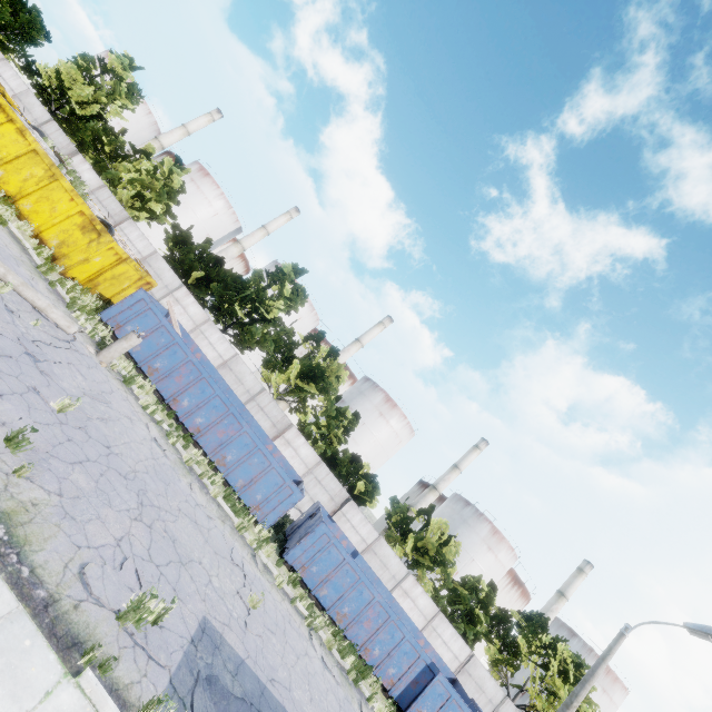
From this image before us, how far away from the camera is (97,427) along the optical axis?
9094 millimetres

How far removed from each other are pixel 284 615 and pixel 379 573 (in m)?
12.2

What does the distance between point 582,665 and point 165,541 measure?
3130 cm

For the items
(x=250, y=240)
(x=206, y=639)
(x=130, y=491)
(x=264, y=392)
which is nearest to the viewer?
(x=206, y=639)

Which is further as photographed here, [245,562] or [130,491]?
[245,562]

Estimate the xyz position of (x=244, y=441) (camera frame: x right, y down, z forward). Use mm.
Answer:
(-4831, 3677, 15383)

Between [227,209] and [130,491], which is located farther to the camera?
[227,209]

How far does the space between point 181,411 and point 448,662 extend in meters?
21.5

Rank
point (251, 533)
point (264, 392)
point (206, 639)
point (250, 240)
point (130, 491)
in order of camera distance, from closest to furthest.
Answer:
point (206, 639)
point (130, 491)
point (251, 533)
point (264, 392)
point (250, 240)

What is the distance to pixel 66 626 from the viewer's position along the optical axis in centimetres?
473

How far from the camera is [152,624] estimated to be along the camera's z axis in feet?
19.7

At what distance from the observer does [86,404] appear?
30.8ft

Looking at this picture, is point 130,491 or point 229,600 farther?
point 229,600

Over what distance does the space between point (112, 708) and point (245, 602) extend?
5.60 metres

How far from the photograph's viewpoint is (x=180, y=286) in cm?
2317

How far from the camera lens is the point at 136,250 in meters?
23.2

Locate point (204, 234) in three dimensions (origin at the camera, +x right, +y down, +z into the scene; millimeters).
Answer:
(-24967, -20029, 58531)

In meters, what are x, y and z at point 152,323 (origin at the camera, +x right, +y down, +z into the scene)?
(-8.99, -1.45, 15.77)

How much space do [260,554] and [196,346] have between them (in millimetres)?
11834

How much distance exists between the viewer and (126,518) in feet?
24.6

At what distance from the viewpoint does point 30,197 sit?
1573 centimetres

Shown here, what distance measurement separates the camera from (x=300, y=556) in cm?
1484

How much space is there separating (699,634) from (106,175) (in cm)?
3880
